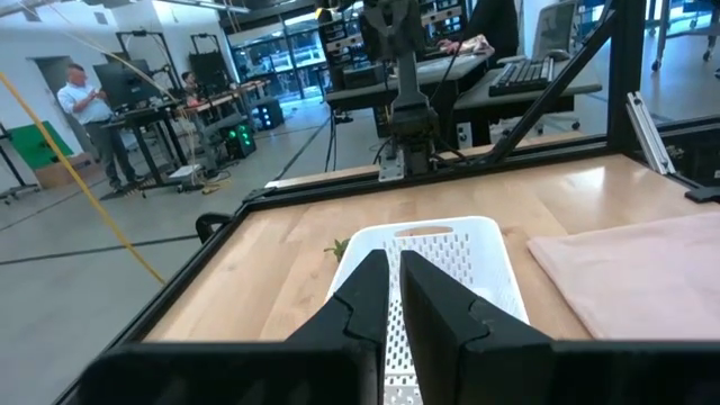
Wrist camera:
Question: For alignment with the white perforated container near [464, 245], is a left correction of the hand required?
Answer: no

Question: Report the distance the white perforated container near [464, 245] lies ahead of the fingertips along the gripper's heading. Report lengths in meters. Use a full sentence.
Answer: Looking down the gripper's axis, the fingertips are behind the white perforated container near [464, 245] by 0.245 meters.

